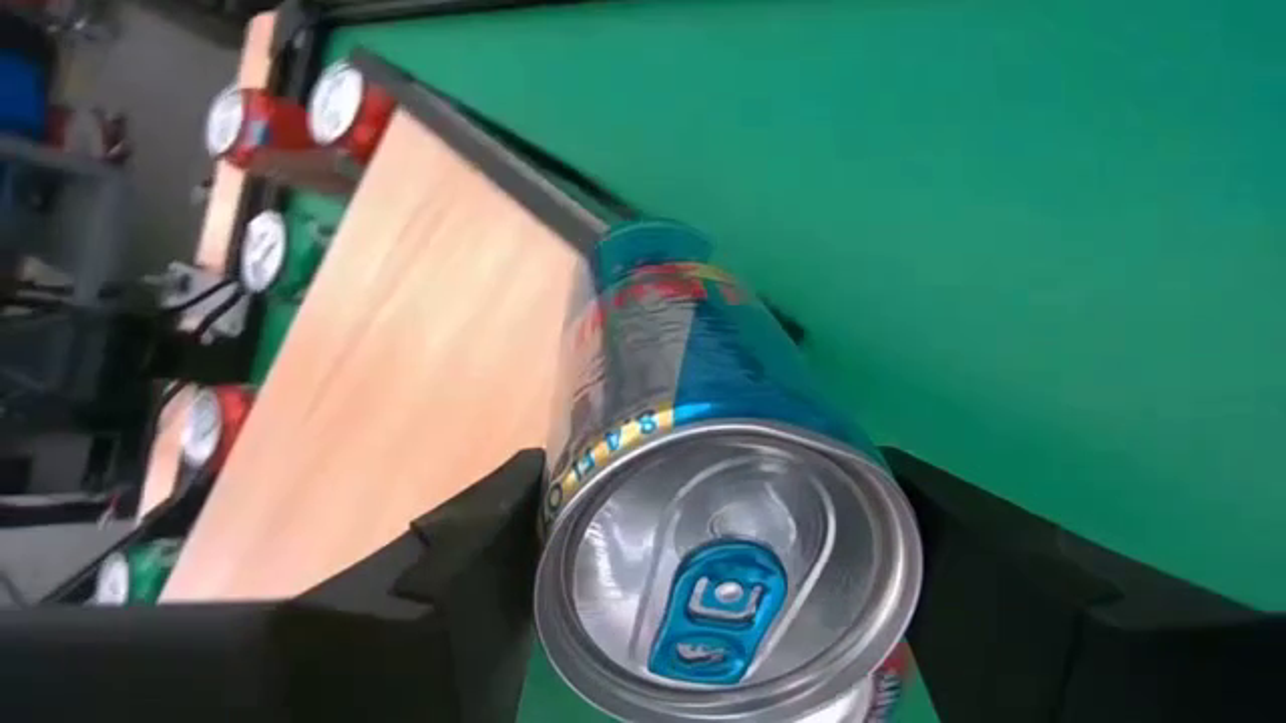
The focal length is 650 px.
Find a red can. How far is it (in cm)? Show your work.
Pixel: (350, 103)
Edge pixels: (330, 148), (363, 79)
Size in the image = √((363 − 330)² + (148 − 79)²) = 76 px
True size ≈ 4.9 cm
Distance from the camera = focal length × true size ÷ size in the image = 650 × 4.9 ÷ 76 = 41.9 cm
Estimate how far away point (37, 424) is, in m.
2.203
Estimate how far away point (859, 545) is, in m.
0.088
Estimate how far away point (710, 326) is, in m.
0.105
